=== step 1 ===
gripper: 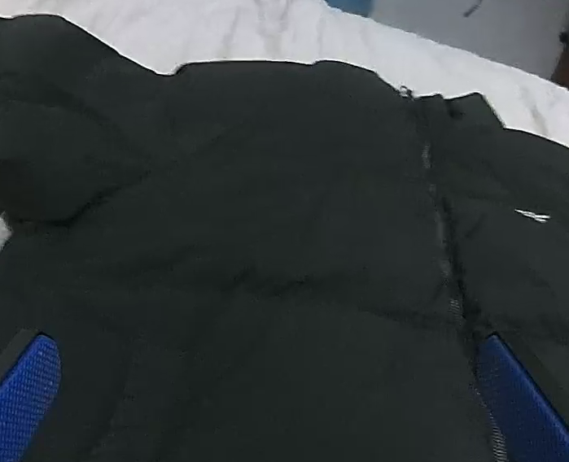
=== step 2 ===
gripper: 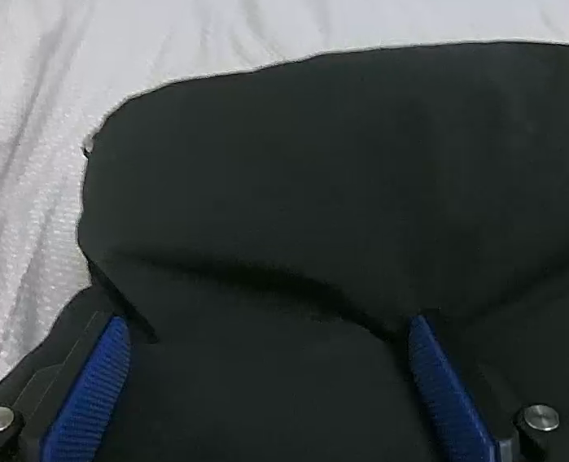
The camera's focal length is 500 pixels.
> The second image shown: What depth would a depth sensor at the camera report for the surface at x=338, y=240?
The estimated depth of the surface at x=338, y=240 from the camera is 12.7 cm.
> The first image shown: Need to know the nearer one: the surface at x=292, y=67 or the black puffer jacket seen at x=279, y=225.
Weighing the surface at x=292, y=67 against the black puffer jacket seen at x=279, y=225 for camera distance, the nearer is the black puffer jacket seen at x=279, y=225.
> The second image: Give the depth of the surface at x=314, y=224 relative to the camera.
The distance between the lens and the surface at x=314, y=224 is 13.0 cm.
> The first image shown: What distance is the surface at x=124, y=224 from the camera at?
Seen from the camera, the surface at x=124, y=224 lies at a depth of 31.3 cm.
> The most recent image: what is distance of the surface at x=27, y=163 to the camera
The range from the camera to the surface at x=27, y=163 is 29.0 cm.
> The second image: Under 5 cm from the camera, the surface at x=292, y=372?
no
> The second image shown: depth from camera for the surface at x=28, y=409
The surface at x=28, y=409 has a depth from the camera of 7.4 cm.
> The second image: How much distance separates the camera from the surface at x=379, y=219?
From the lens, the surface at x=379, y=219 is about 12.9 cm away.
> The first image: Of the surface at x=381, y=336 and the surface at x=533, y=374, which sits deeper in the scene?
Of the surface at x=381, y=336 and the surface at x=533, y=374, the one with the larger depth is the surface at x=381, y=336.
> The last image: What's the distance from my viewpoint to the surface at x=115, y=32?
The z-distance from the camera to the surface at x=115, y=32 is 41.3 cm.
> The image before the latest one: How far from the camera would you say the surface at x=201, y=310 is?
The camera is separated from the surface at x=201, y=310 by 27.4 cm.
